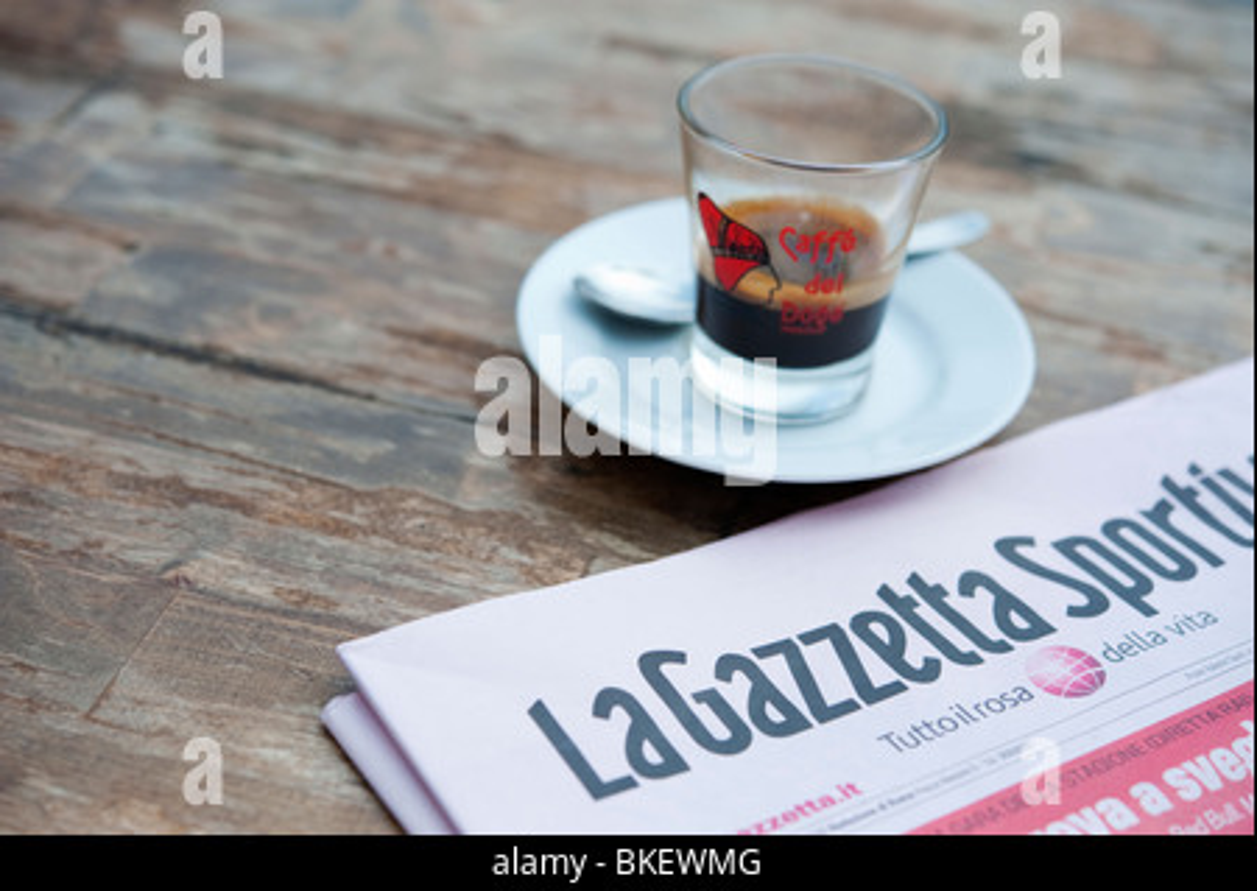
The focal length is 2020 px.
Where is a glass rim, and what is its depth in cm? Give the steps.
Location: (817, 62)
Endpoints: (677, 99), (948, 127)
Apparent span = sqrt((948 - 677)**2 + (127 - 99)**2) = 272 px
Real span ~ 6.1 cm
Depth = focal length * real span / apparent span = 2020 * 6.1 / 272 = 45.3 cm
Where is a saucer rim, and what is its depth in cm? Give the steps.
Location: (794, 431)
Endpoints: (515, 308), (1018, 409)
Apparent span = sqrt((1018 - 515)**2 + (409 - 308)**2) = 513 px
Real span ~ 11.5 cm
Depth = focal length * real span / apparent span = 2020 * 11.5 / 513 = 45.3 cm
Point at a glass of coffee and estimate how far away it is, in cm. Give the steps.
Location: (800, 224)
Endpoints: (775, 420), (819, 57)
Apparent span = sqrt((819 - 775)**2 + (420 - 57)**2) = 366 px
Real span ~ 8.2 cm
Depth = focal length * real span / apparent span = 2020 * 8.2 / 366 = 45.3 cm
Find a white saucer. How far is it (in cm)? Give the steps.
Location: (886, 434)
Endpoints: (523, 333), (1026, 395)
Apparent span = sqrt((1026 - 523)**2 + (395 - 333)**2) = 507 px
Real span ~ 11.8 cm
Depth = focal length * real span / apparent span = 2020 * 11.8 / 507 = 47.0 cm
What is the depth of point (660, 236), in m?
0.515
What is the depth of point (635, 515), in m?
0.446
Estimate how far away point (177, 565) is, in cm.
42.3
